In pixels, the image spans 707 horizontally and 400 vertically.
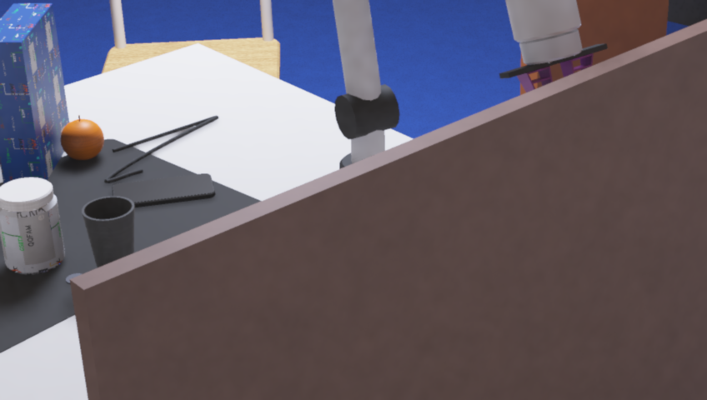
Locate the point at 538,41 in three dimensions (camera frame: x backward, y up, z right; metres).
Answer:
(-1.453, 0.167, 0.194)

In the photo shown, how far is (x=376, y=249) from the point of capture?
1172 millimetres

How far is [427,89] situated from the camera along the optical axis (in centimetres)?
440.9

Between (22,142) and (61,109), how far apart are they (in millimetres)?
130

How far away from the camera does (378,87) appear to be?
1.900 metres

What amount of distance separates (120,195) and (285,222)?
89.5 cm

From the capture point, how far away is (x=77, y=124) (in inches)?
80.40

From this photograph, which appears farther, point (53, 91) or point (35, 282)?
point (53, 91)

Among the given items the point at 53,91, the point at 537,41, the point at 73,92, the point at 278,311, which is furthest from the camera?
the point at 73,92

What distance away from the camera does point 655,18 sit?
4319mm

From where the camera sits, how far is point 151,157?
2070mm

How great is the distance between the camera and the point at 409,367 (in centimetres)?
125.6

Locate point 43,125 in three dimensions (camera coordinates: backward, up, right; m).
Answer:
(-1.994, 0.108, -0.446)

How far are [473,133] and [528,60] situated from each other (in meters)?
0.291

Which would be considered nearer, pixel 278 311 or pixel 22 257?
pixel 278 311

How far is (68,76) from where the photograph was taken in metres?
4.618

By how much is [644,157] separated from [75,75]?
136.81 inches
